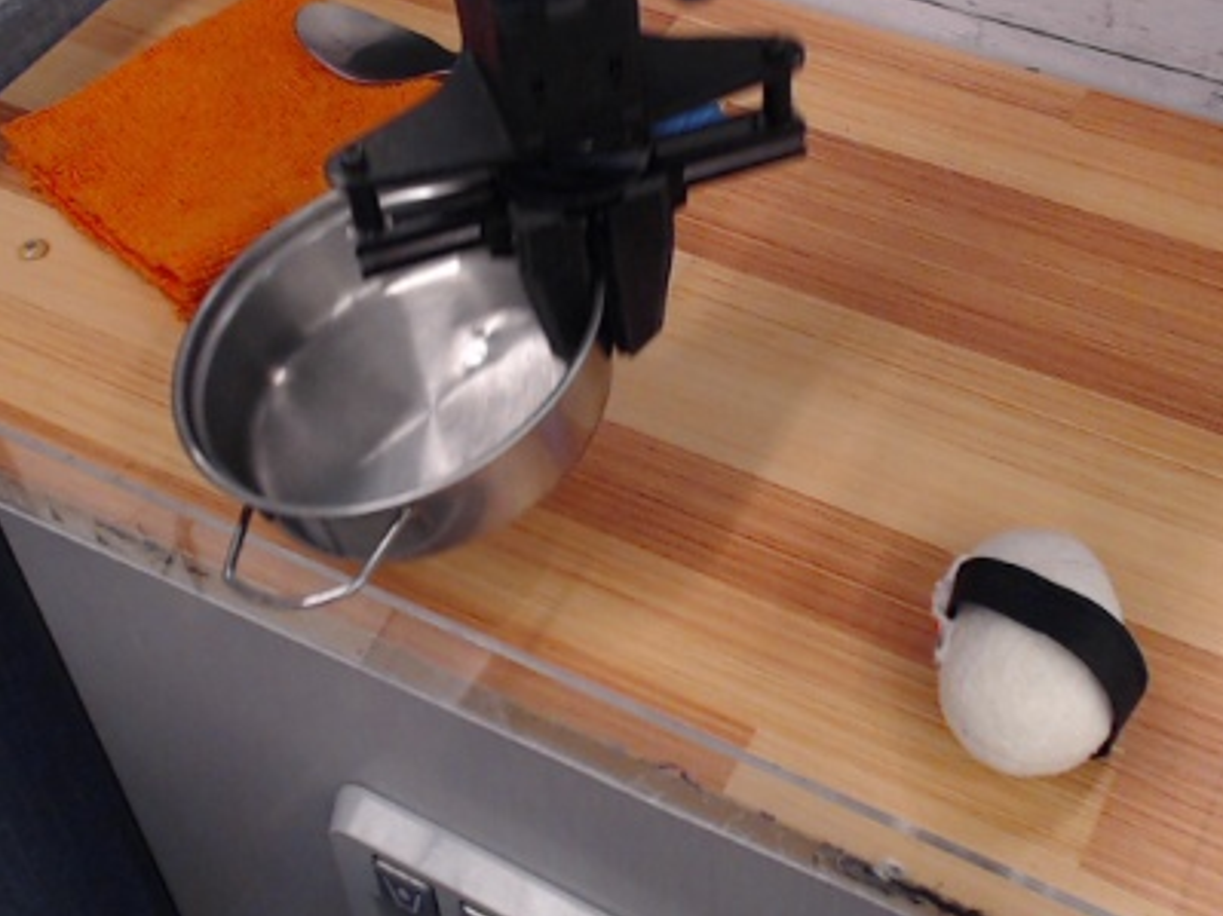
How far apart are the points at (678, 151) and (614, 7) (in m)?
0.049
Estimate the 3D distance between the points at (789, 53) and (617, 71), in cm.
4.3
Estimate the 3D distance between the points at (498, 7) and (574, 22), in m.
0.016
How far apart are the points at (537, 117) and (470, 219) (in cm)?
3.2
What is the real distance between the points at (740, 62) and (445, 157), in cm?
6.6
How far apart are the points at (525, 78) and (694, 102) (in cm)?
4.0
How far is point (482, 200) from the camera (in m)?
0.394
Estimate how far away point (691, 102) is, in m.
0.386
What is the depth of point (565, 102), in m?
0.373
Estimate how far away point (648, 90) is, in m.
0.389
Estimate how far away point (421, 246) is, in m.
0.394
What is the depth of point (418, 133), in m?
0.383
